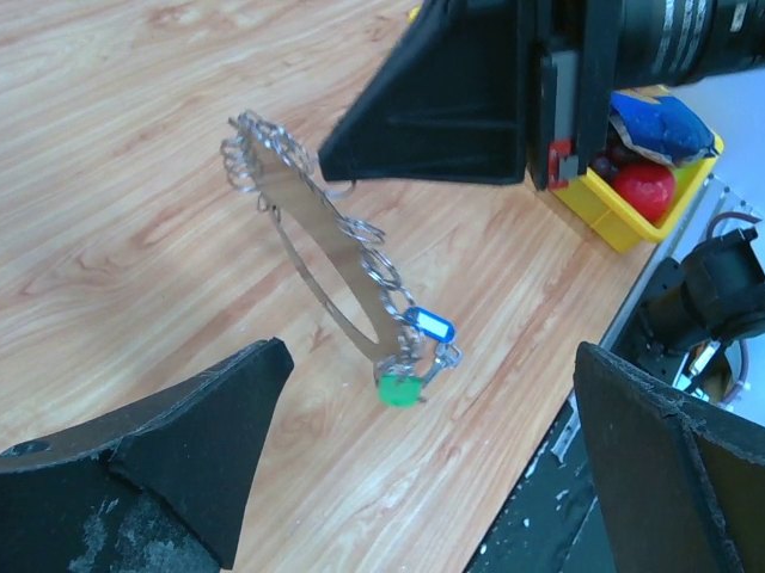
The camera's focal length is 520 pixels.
The off-center distance of the white label seen at x=734, y=29 from the gripper centerline is 9.6 centimetres to the right.
The fingertips would draw level with the white label seen at x=734, y=29 after a forward move of 8.4 centimetres.
Distance from the claw tips to the blue-tagged key is estimated at 31.6 centimetres.
